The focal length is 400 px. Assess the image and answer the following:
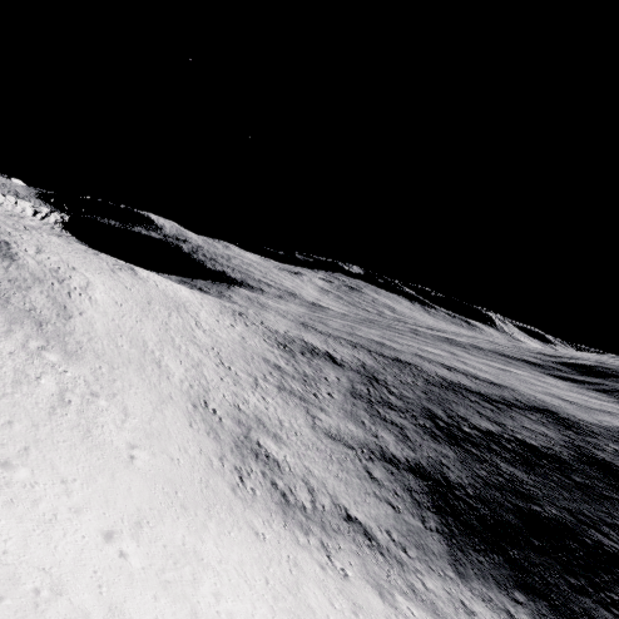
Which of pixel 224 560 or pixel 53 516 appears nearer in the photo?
pixel 53 516

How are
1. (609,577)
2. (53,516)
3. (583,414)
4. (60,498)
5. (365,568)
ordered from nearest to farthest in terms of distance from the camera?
(53,516)
(60,498)
(365,568)
(609,577)
(583,414)

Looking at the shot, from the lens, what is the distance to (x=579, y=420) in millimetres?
73879

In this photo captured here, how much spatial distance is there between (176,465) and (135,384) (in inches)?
345

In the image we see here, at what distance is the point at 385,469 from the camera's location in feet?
135

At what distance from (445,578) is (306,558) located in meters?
12.6

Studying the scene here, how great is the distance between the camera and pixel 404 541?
31945 mm

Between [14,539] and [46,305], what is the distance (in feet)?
81.0

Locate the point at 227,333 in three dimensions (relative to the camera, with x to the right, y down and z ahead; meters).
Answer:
(-11.86, 3.75, 57.70)

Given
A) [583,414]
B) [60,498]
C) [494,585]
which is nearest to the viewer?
[60,498]

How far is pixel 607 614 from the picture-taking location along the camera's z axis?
2959 centimetres

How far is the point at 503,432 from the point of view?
59566 millimetres

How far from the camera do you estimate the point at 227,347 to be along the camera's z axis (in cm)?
5223

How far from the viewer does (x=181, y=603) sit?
1389 cm

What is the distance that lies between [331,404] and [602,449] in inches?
1712

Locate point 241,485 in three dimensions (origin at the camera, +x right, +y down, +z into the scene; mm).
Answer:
(-4815, 12496, 27912)

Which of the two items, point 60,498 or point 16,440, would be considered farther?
point 16,440

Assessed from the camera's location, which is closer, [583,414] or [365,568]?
[365,568]

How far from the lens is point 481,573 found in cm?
3154

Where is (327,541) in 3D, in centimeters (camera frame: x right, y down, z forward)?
(126, 1628, 2755)

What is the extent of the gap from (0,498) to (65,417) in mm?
8929

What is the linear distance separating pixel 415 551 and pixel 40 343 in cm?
3184

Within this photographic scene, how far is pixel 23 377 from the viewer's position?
22.6m
